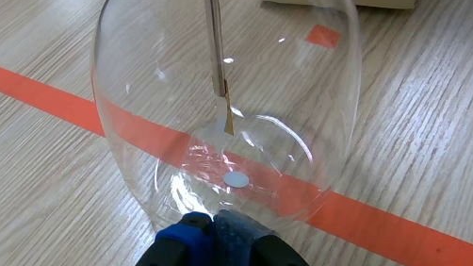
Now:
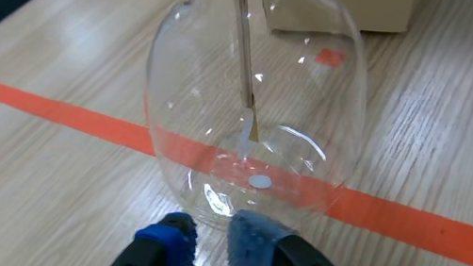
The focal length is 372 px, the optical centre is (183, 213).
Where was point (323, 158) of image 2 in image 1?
[309, 156]
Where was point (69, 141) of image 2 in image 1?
[31, 121]
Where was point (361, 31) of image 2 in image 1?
[358, 6]
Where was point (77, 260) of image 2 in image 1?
[28, 262]
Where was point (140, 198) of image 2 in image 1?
[103, 192]
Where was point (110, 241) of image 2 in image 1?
[66, 242]
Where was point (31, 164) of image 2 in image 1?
out of view
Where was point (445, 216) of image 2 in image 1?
[442, 231]
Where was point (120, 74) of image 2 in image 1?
[92, 47]
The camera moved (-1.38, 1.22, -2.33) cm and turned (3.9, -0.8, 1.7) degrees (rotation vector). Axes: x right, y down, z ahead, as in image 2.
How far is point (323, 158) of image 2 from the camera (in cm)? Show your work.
Match in image 1: (309, 156)
Lens distortion: small
Without the rotation = (309, 156) rotated by (-3.9, 0.8, -1.7) degrees = (312, 178)
Shift in y = 178 - 158 = 20 px
Pixels from centre = 178 - 213 = -35 px
Depth = (focal length · move down - pixels from centre · move ahead) / shift = (372 · 1.22 - (-35) · (-2.33)) / 20 = (453.84 - 81.55) / 20 = 372.29 / 20 = 18.6 cm
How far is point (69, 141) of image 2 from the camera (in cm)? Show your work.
Match in image 1: (31, 121)
Lens distortion: small
Without the rotation = (31, 121) rotated by (-3.9, 0.8, -1.7) degrees = (37, 152)
Shift in x = 37 - 69 = -32 px
Pixels from centre = 37 - 183 = -146 px
Depth = (focal length · move right - pixels from centre · move ahead) / shift = (372 · (-1.38) - (-146) · (-2.33)) / (-32) = (-513.36 - 340.18) / (-32) = -853.54 / (-32) = 26.7 cm
